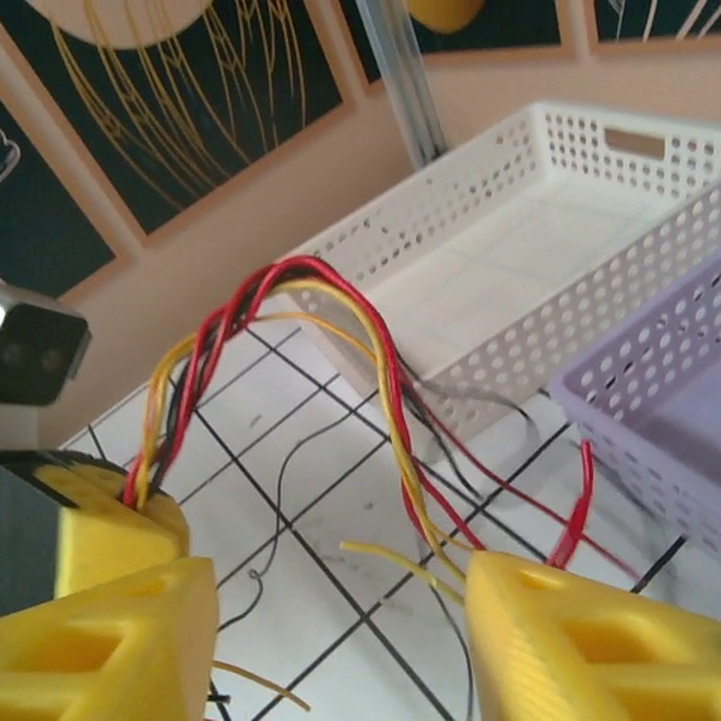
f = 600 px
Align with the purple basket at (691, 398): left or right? right
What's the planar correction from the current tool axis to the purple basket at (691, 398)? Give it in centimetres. right by 22.8 cm, down by 11.3 cm
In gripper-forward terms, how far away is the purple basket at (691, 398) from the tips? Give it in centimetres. around 25.9 cm
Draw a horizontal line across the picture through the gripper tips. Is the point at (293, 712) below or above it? below
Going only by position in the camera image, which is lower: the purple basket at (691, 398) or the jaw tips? the jaw tips
